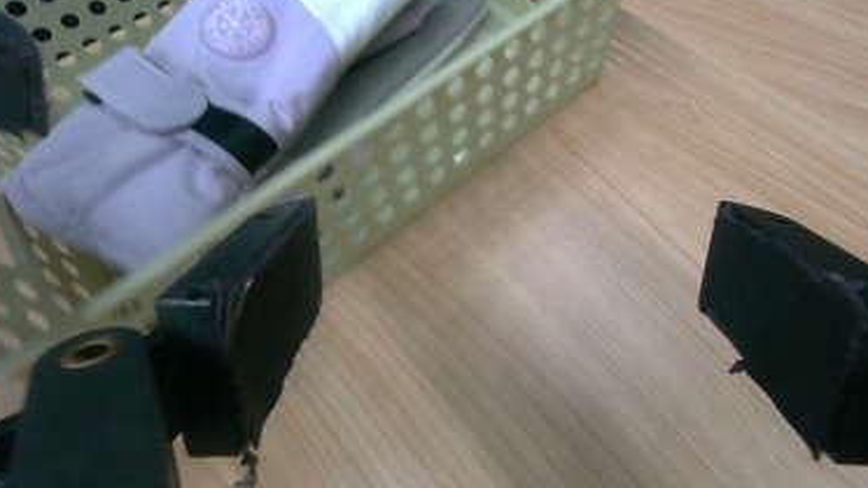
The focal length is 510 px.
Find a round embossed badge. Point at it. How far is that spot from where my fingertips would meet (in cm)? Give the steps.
Where the fingertips would meet: at (501, 237), depth ≈ 11.2 cm
Round embossed badge: at (236, 26), depth ≈ 22.4 cm
Forward = object depth − fingertip depth = 22.4 − 11.2 = 11.2 cm
Right of the fingertips ≈ -10.8 cm
Down from the fingertips ≈ -8.7 cm
Straight-line distance = √(forward² + right² + down²) = √(11.2² + (-10.8)² + (-8.7)²) = 17.8 cm
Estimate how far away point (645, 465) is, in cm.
18.3
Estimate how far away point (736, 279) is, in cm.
8.6
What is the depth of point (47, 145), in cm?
19.8
